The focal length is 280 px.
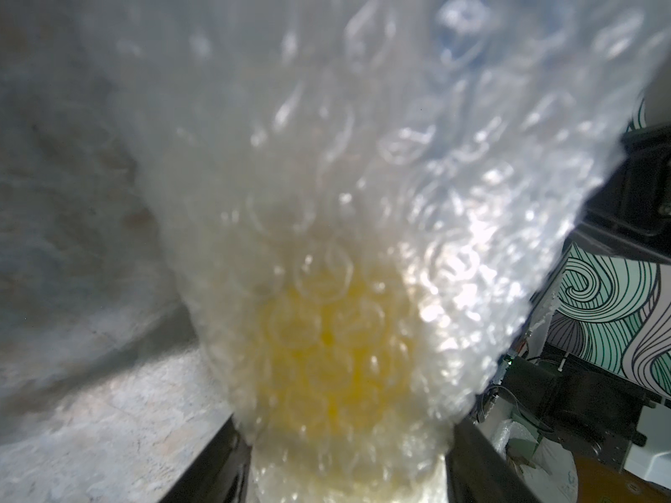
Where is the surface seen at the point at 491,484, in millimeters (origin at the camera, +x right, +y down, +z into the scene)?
(35, 49, 62)

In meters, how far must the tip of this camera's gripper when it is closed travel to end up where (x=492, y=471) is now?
0.05

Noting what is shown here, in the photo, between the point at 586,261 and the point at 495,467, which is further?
the point at 586,261

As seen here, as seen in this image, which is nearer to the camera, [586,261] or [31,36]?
[31,36]

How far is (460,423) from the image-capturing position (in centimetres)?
8.1

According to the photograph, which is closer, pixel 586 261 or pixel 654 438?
pixel 654 438

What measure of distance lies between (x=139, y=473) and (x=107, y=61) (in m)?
0.13

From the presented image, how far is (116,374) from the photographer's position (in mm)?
94

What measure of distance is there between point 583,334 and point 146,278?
80.1 cm

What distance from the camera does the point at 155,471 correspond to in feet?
0.37

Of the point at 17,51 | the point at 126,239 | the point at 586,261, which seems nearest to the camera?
the point at 17,51

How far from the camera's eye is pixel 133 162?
0.08 meters

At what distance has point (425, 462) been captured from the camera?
3.02 inches

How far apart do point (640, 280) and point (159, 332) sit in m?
0.71

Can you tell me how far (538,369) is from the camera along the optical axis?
377 millimetres

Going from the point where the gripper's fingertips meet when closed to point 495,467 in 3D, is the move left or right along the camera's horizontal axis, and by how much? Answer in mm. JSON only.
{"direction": "right", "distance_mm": 35}

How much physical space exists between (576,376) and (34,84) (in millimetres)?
513

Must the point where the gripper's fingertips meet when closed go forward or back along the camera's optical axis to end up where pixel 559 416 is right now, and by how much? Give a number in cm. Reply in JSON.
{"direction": "forward", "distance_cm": 24.5}

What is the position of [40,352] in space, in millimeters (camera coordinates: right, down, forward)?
(-82, 26, 81)

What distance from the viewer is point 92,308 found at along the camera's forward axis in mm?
85

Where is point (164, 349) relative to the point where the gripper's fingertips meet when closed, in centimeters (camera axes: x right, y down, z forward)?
(-6.4, -1.9, 0.7)

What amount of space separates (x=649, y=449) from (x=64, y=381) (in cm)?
46.1

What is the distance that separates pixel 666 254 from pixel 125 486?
10.17 inches

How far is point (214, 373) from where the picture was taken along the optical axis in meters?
0.12

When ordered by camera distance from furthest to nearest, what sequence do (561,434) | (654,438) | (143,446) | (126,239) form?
(561,434) > (654,438) > (143,446) > (126,239)

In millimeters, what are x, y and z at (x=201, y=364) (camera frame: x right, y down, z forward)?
(-52, 41, 112)

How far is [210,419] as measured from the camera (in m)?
0.12
